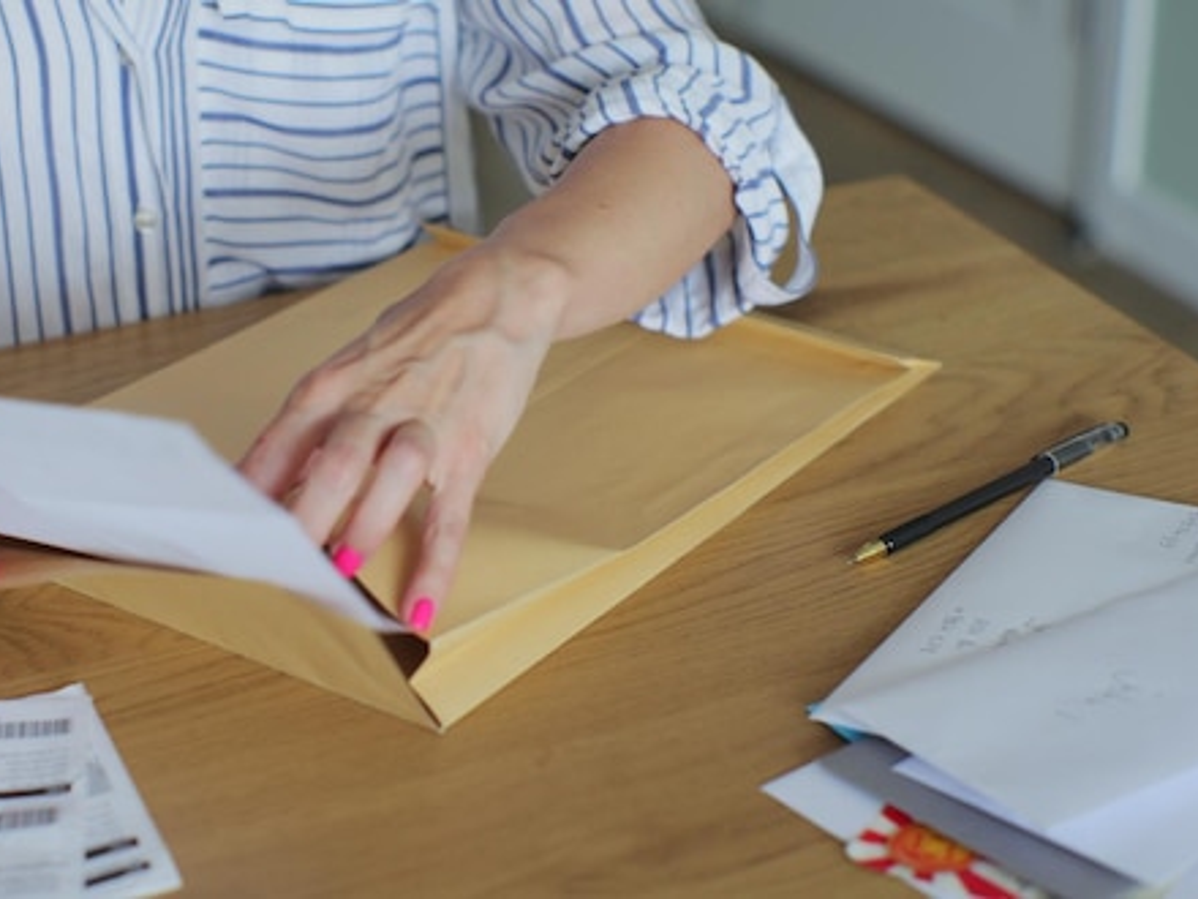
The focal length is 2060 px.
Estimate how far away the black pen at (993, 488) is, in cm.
102.1
